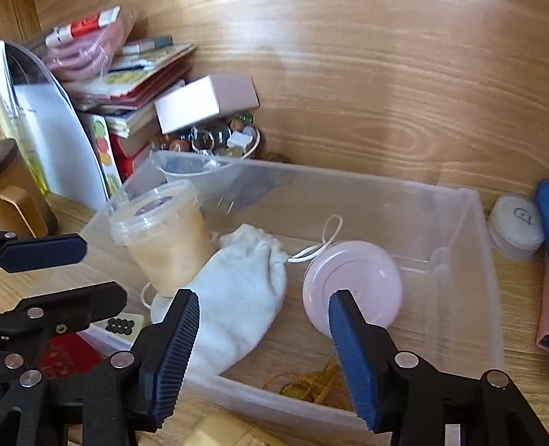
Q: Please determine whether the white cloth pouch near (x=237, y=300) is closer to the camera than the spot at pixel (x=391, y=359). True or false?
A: false
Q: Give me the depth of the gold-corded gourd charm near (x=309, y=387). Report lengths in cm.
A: approx. 16.8 centimeters
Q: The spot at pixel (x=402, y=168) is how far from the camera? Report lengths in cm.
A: approx. 29.8 centimeters
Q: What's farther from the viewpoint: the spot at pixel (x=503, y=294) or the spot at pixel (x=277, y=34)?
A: the spot at pixel (x=277, y=34)
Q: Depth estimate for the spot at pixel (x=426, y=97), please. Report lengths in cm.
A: approx. 24.4 centimeters
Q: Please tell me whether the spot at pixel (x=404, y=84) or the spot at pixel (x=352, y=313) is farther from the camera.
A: the spot at pixel (x=404, y=84)
